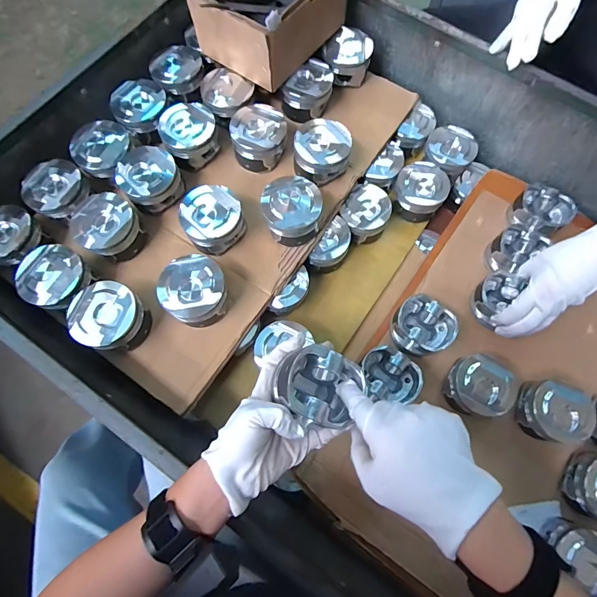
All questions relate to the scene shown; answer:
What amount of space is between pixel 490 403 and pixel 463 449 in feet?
0.751

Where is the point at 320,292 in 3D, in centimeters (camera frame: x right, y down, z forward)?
(3.5, -0.9, 58.0)

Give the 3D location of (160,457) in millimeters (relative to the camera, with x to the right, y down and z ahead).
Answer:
(-143, 165, 372)

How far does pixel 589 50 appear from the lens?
59.9cm

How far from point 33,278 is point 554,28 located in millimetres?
795

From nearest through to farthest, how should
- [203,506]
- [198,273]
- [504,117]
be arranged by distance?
1. [203,506]
2. [198,273]
3. [504,117]

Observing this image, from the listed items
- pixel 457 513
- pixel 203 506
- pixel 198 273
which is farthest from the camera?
pixel 198 273

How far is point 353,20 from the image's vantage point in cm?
61.0

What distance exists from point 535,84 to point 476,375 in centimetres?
44.2

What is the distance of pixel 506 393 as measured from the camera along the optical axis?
48.8 cm

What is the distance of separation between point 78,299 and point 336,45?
1.843 feet

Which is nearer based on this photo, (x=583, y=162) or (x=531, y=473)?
(x=531, y=473)

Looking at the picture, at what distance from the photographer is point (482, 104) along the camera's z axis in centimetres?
61.0

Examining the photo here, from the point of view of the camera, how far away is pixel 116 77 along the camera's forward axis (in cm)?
56.8

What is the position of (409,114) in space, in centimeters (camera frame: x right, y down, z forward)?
(19.6, -32.2, 63.0)

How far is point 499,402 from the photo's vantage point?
484mm

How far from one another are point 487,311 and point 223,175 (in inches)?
18.01

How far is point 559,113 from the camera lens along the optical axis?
0.547 m

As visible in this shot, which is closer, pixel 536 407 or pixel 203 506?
pixel 203 506

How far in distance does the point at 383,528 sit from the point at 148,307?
442 millimetres

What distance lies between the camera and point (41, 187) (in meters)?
0.504

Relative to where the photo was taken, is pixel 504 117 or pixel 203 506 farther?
pixel 504 117

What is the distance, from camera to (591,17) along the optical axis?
59.6 cm
